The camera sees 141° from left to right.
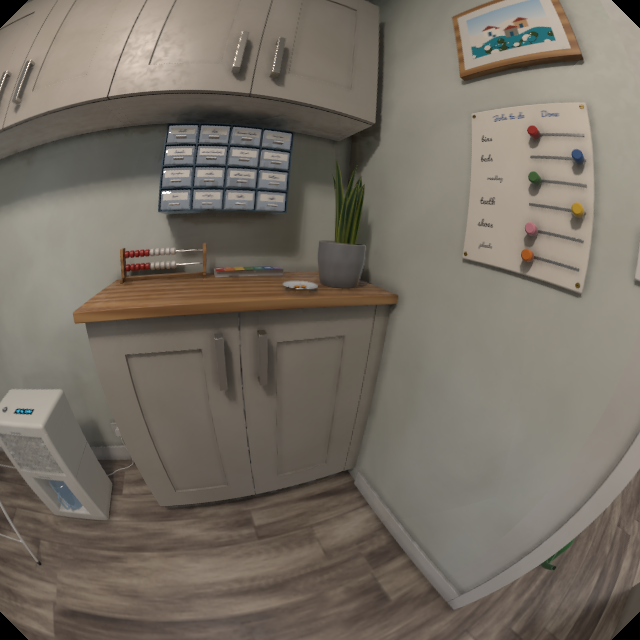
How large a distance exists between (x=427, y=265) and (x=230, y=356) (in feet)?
1.90

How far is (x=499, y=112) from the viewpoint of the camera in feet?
1.15

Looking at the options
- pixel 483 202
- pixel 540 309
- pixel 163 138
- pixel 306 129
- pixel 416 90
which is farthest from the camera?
pixel 306 129

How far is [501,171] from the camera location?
39.8 centimetres

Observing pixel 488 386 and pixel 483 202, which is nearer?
pixel 483 202

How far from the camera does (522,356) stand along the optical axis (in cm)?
42.1

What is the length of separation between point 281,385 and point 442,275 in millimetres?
547

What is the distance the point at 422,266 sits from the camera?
26.61 inches

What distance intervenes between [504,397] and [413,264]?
1.432 feet

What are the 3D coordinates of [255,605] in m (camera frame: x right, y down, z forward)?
(-0.215, 0.950, 0.470)

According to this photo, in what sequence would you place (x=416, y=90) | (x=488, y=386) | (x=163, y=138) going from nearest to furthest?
1. (x=488, y=386)
2. (x=416, y=90)
3. (x=163, y=138)

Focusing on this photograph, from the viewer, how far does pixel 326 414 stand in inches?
34.45

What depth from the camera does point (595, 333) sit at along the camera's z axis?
0.27 m

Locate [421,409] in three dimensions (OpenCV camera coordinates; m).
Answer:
(0.302, 0.266, 0.704)

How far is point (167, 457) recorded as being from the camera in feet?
2.20

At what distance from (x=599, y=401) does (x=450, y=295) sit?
0.43m

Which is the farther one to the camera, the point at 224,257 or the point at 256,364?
the point at 224,257

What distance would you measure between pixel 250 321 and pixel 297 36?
0.91m

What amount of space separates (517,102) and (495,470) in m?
0.85

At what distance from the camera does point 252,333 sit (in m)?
0.65

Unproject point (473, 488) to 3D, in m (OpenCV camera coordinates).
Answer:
(0.406, 0.445, 0.505)

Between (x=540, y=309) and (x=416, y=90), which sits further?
(x=416, y=90)

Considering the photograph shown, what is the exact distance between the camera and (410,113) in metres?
0.60
